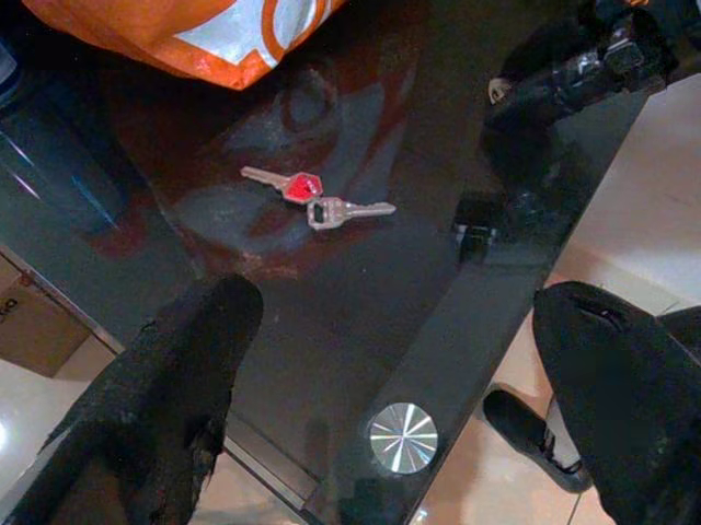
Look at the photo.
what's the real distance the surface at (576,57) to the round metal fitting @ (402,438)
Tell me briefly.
It's about 198 millimetres.

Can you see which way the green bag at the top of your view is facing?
The bag is orange and white, not green.

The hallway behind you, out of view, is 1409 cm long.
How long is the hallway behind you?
1409 cm

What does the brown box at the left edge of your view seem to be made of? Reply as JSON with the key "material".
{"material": "cardboard"}

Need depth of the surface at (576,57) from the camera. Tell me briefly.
Roughly 212 millimetres from the viewpoint.

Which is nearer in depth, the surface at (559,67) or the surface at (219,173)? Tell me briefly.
The surface at (559,67) is the nearer one.

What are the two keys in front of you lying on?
A dark, glossy tabletop

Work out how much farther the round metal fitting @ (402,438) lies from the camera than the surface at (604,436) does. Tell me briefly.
Roughly 119 millimetres.

